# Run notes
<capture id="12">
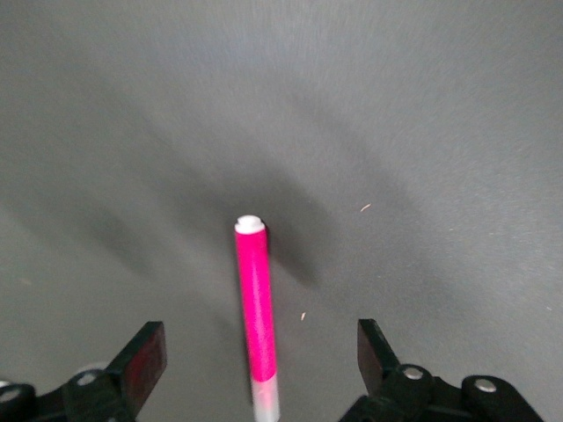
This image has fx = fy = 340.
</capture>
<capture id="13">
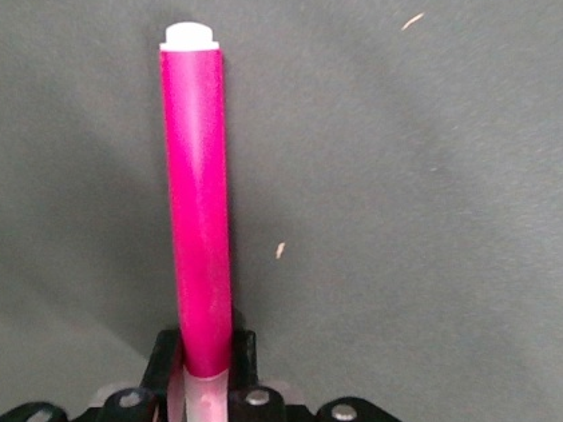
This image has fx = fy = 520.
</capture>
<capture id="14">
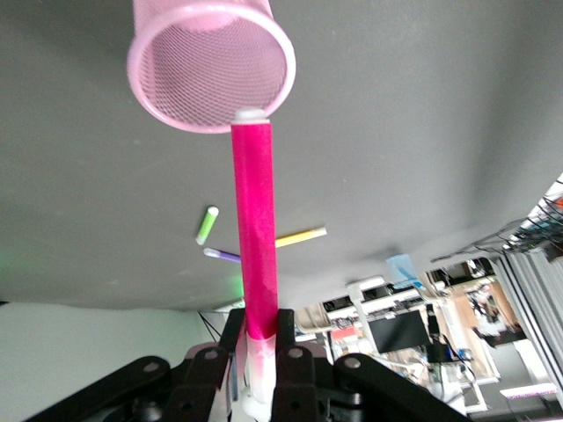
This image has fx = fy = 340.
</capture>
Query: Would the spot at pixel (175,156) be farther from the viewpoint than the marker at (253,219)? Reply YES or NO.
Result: YES
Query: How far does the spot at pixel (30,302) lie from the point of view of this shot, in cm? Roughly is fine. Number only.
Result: 75
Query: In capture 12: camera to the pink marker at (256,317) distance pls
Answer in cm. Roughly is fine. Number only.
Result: 18
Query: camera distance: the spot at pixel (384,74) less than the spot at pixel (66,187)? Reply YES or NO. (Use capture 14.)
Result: YES
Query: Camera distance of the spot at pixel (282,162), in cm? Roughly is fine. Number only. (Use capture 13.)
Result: 14
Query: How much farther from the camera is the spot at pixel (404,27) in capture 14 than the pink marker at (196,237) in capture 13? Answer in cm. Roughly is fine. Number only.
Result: 16
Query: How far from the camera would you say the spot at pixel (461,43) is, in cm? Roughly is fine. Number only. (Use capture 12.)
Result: 14
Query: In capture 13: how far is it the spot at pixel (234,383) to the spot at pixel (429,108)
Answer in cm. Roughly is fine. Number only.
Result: 9
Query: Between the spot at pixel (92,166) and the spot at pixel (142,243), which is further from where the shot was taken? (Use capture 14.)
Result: spot at pixel (142,243)
